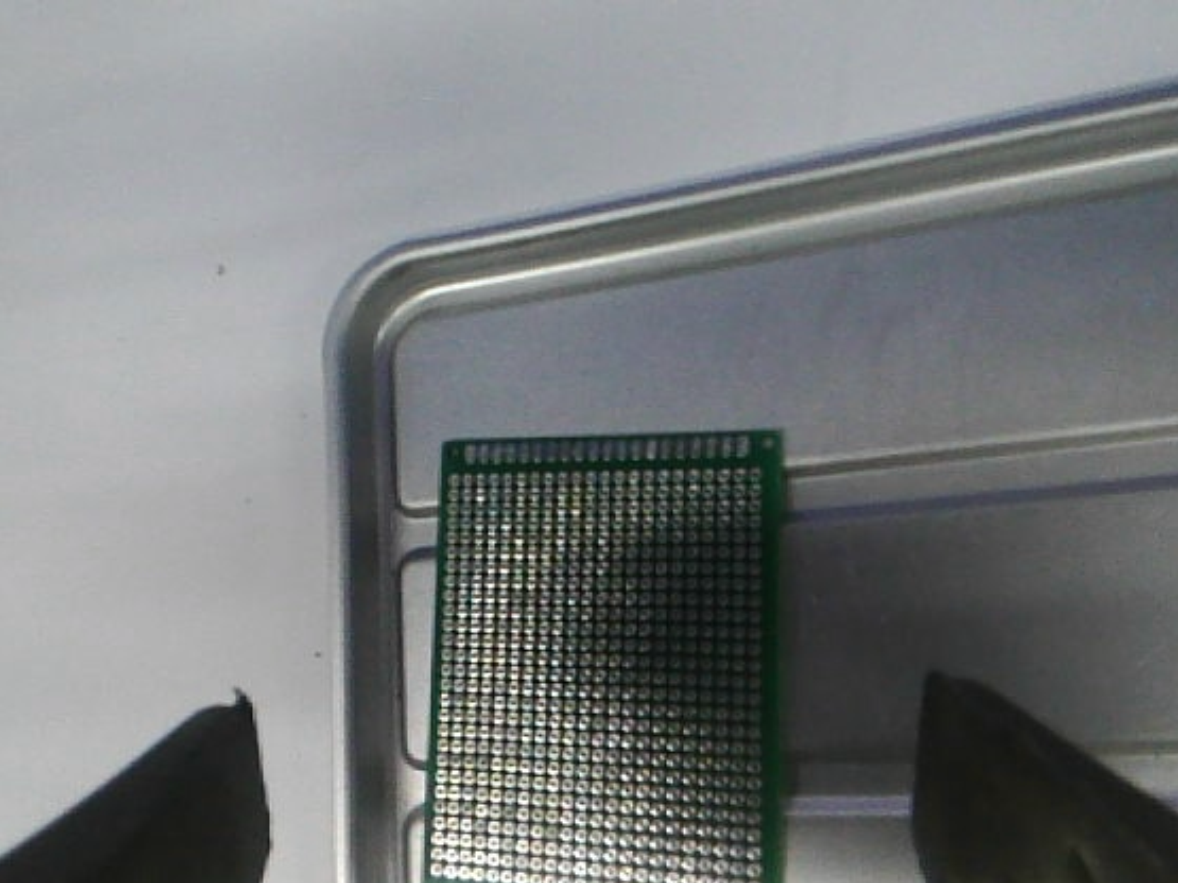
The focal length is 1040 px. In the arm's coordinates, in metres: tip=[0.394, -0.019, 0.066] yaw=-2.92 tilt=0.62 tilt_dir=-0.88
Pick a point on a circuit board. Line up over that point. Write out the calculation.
Circuit board: pixel (605, 769)
Going straight down, the gripper lands at: (701, 742)
Offset right in the picture ~ -0.016 m
Offset up in the picture ~ -0.005 m
Picture right, in the arm's axes = (cos(yaw), sin(yaw)) = (cos(-2.92), sin(-2.92)) = (-0.976, -0.220)
Picture up, in the arm's axes = (-sin(yaw), cos(yaw)) = (0.220, -0.976)
Move = offset right * picture right + offset up * picture up = -0.016 * (-0.976, -0.220) + (-0.005) * (0.220, -0.976) = (0.015, 0.008) m
New position = tip + move = (0.394, -0.019) + (0.015, 0.008) = (0.409, -0.011) m
Length of the move = sqrt(0.015**2 + 0.008**2) = 0.017 m
Already lined up (within 0.02 m)? 0.017 < 0.02, so yes
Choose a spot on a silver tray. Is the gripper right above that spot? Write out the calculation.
Silver tray: pixel (988, 327)
Going straight down, the gripper lands at: (701, 742)
Offset right in the picture ~ 0.048 m
Offset up in the picture ~ 0.063 m
Picture right, in the arm's axes = (cos(yaw), sin(yaw)) = (cos(-2.92), sin(-2.92)) = (-0.976, -0.220)
Picture up, in the arm's axes = (-sin(yaw), cos(yaw)) = (0.220, -0.976)
Move = offset right * picture right + offset up * picture up = 0.048 * (-0.976, -0.220) + 0.063 * (0.220, -0.976) = (-0.033, -0.072) m
New position = tip + move = (0.394, -0.019) + (-0.033, -0.072) = (0.361, -0.091) m
Length of the move = sqrt((-0.033)**2 + (-0.072)**2) = 0.079 m
Lined up (within 0.02 m)? 0.079 >= 0.02, so no
